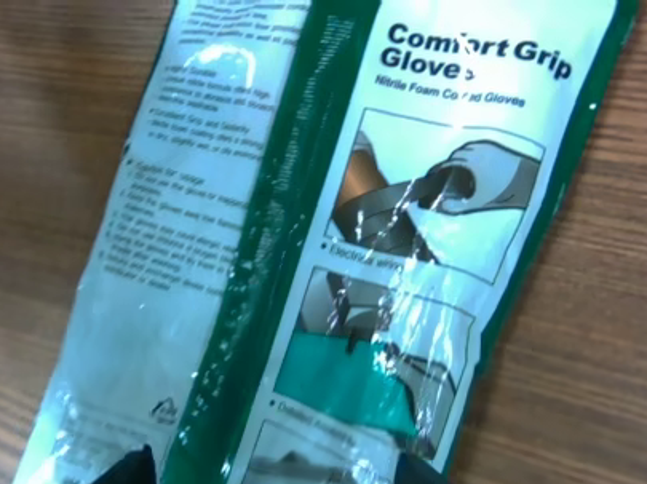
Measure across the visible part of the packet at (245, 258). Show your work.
Actual size ≈ 12.5 cm
Edge pixels: (107, 212), (493, 342)
Size in pixels = √((493 − 107)² + (342 − 212)²) = 407 px
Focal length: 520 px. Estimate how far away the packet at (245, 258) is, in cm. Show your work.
Distance = focal length × actual size ÷ size in pixels = 520 × 12.5 ÷ 407 = 16.0 cm
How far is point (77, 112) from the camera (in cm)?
20.0
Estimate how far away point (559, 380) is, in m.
0.139
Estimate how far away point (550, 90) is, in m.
0.136
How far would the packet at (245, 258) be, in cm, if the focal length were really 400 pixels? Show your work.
Distance = focal length × actual size ÷ size in pixels = 400 × 12.5 ÷ 407 = 12.3 cm
